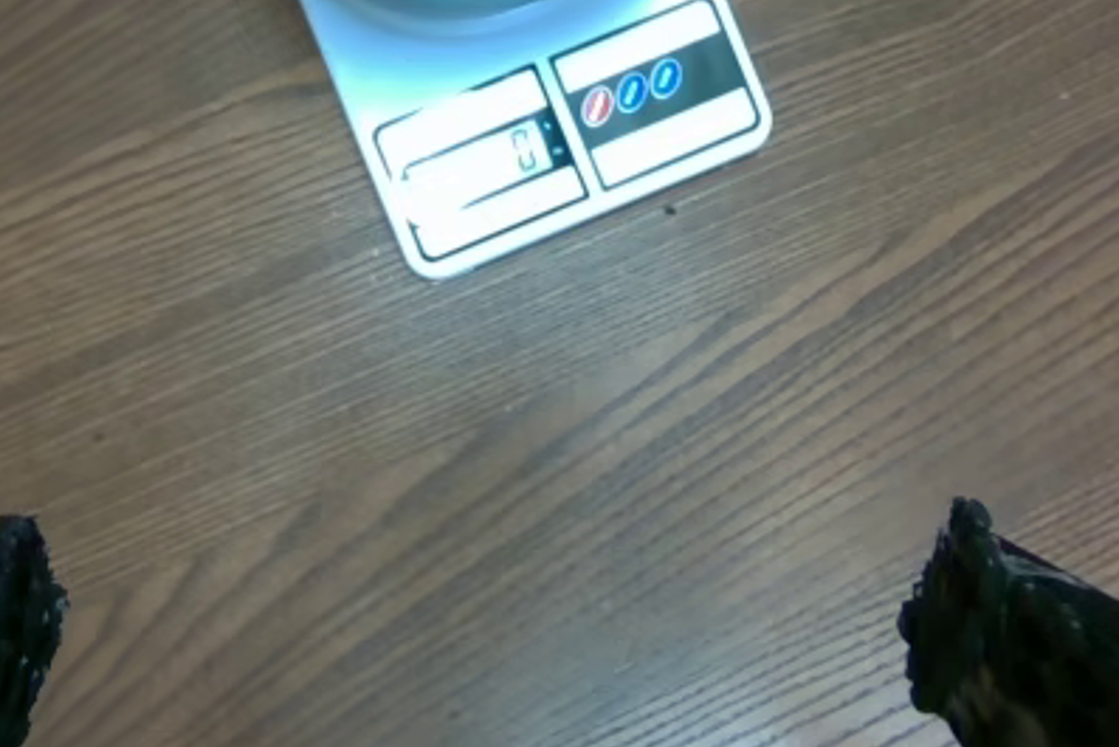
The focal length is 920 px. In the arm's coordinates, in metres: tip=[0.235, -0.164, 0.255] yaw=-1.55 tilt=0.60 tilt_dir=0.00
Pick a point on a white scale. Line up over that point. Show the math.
White scale: pixel (548, 105)
Where the gripper would land: (492, 433)
Offset right in the picture ≈ 0.020 m
Offset up in the picture ≈ 0.124 m
Picture right, in the arm's axes = (cos(yaw), sin(yaw)) = (cos(-1.55), sin(-1.55)) = (0.021, -1.000)
Picture up, in the arm's axes = (-sin(yaw), cos(yaw)) = (1.000, 0.021)
Move = offset right × picture right + offset up × picture up = 0.020 × (0.021, -1.000) + 0.124 × (1.000, 0.021) = (0.124, -0.017) m
Goal = tip + move = (0.235, -0.164) + (0.124, -0.017) = (0.359, -0.181) m
Length of the move = √(0.124² + (-0.017)²) = 0.125 m
Lined up before the move (within 0.02 m)? 0.125 ≥ 0.02, so no
